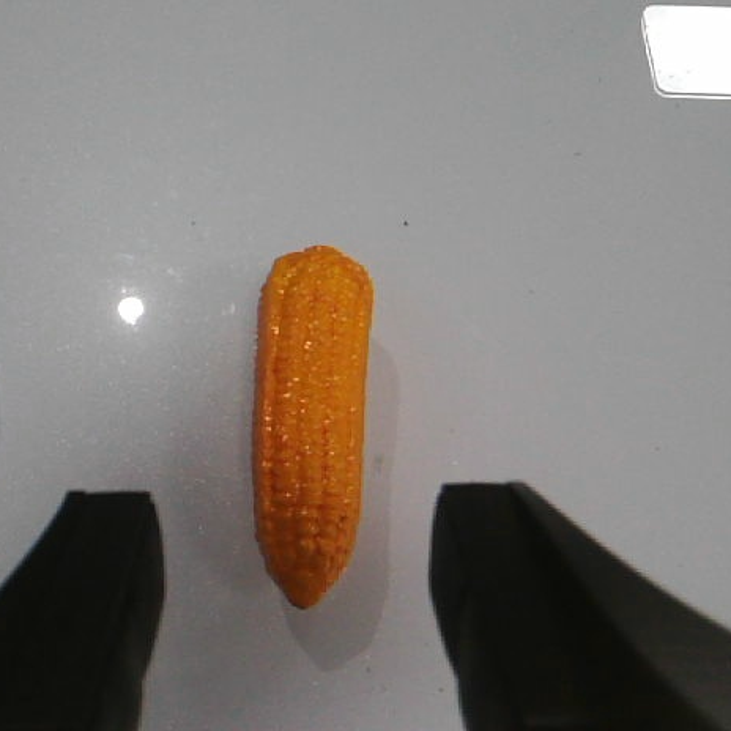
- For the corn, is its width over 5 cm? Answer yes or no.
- No
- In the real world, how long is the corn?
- 13.3 cm
